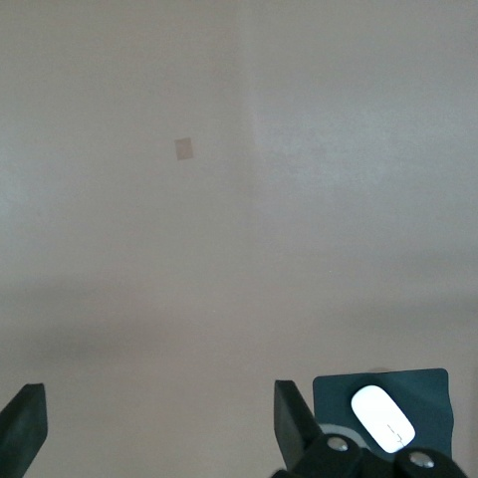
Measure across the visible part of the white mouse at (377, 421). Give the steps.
Real size ≈ 5.9 cm
Edge pixels: (366, 430), (397, 405)
Size in pixels = √((397 - 366)² + (430 - 405)²) = 40 px
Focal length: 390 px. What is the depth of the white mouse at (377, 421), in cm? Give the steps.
Depth = focal length · real size / size in pixels = 390 · 5.9 / 40 = 57.5 cm
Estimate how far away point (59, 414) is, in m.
0.60
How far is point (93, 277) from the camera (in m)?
0.58
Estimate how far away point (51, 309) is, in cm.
58.3
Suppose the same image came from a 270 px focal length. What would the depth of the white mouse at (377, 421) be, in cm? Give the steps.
Depth = focal length · real size / size in pixels = 270 · 5.9 / 40 = 39.8 cm
